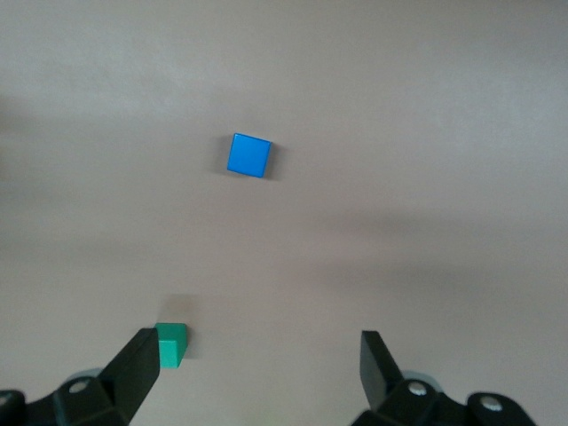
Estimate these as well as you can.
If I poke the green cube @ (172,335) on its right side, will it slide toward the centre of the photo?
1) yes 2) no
2) no
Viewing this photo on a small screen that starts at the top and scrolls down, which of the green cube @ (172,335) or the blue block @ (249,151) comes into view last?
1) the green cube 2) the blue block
1) the green cube
